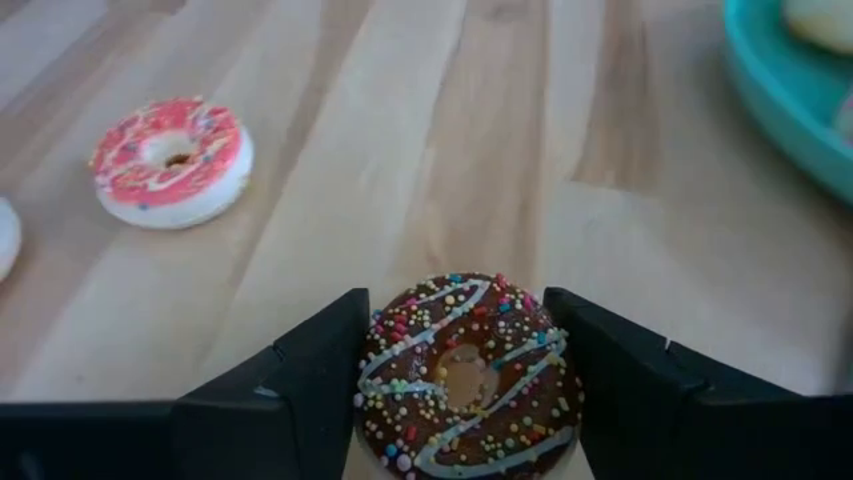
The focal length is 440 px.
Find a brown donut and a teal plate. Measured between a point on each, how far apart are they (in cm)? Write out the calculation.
Brown donut: at (469, 399), depth ≈ 8.3 cm
Teal plate: at (792, 79), depth ≈ 17.6 cm
Gap in the image plane ≈ 17.1 cm
Depth gap = 17.6 − 8.3 = 9.3 cm
Straight-line distance = √(gap in the image plane² + depth gap²) = √(17.1² + 9.3²) = 19.5 cm
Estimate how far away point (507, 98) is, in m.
0.176
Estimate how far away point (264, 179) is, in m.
0.152
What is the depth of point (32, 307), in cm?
12.5
